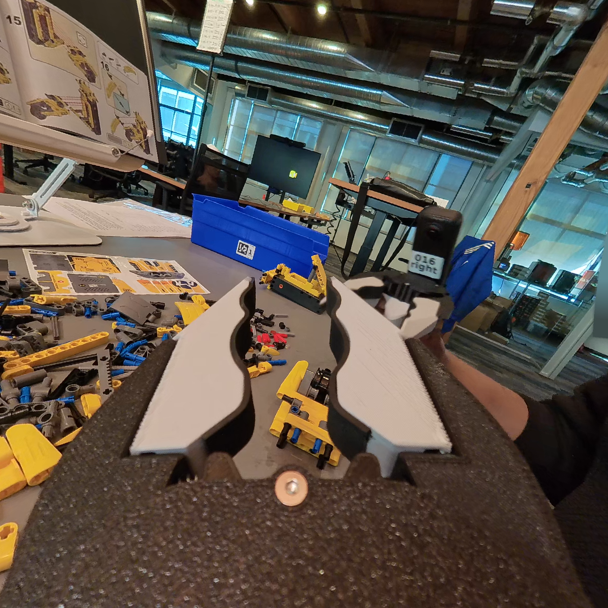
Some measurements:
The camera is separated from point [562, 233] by five hundred centimetres.
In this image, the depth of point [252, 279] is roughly fourteen centimetres.
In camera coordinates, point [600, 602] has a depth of twenty centimetres.
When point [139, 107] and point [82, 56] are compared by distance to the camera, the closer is point [82, 56].
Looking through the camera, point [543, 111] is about three hundred thirty-two centimetres away.
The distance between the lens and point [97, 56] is thirty-six centimetres.
